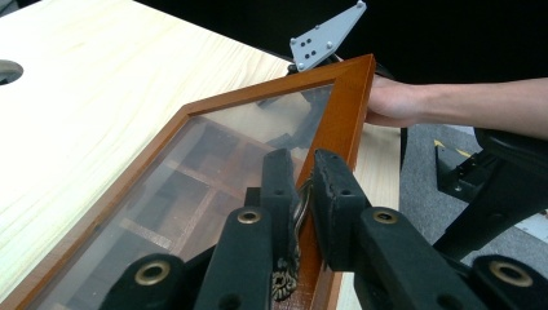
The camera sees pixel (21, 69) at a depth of 346 millimetres.
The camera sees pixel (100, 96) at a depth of 346 millimetres.
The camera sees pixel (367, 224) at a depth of 69 millimetres.
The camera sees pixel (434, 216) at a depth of 1284 millimetres.
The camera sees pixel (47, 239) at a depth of 241 millimetres.
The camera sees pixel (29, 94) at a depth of 322 millimetres.
